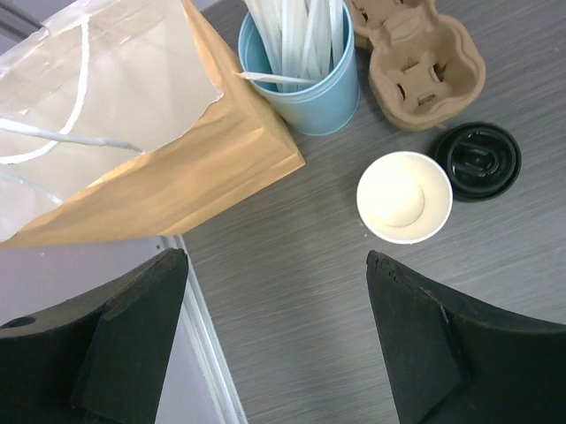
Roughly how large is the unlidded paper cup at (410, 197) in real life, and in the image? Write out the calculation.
Real span ≈ 8.7 cm
Edges: (356, 197), (452, 197)
Span in pixels = 452 - 356 = 96 px
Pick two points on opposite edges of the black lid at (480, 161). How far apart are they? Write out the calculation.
Real span ≈ 8.6 cm
Edges: (463, 124), (497, 195)
Span in pixels = √((497 - 463)² + (195 - 124)²) = 79 px
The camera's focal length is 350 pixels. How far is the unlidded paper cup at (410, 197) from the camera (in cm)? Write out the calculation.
Depth = focal length × real span / span in pixels = 350 × 8.7 / 96 = 31.7 cm
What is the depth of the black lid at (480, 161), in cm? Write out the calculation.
Depth = focal length × real span / span in pixels = 350 × 8.6 / 79 = 38.1 cm
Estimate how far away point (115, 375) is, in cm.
8.4
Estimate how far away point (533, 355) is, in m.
0.052
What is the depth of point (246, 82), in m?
0.299
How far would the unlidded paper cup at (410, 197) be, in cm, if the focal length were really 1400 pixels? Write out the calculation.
Depth = focal length × real span / span in pixels = 1400 × 8.7 / 96 = 126.9 cm
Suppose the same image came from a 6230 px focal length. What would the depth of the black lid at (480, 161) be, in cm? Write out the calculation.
Depth = focal length × real span / span in pixels = 6230 × 8.6 / 79 = 678.2 cm
